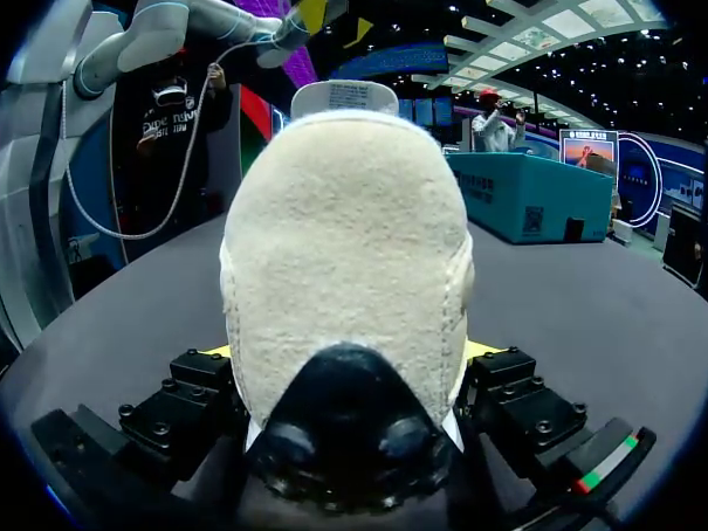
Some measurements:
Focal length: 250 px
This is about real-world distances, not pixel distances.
Between point (x=481, y=64) and point (x=500, y=374), what's the distance? Answer in a sentence.
Answer:
The distance is about 7.270 meters.
Point (x=211, y=307) and point (x=524, y=90): distance? Answer in a sentence.
Answer:
That's roughly 7.828 meters.
How far away from the viewer does point (x=500, y=374) sit? Answer in a sentence.
Answer:
The depth is 0.064 meters.
From the camera, how far is point (x=433, y=48)? Answer in a sentence.
Answer:
The depth is 3.801 meters.
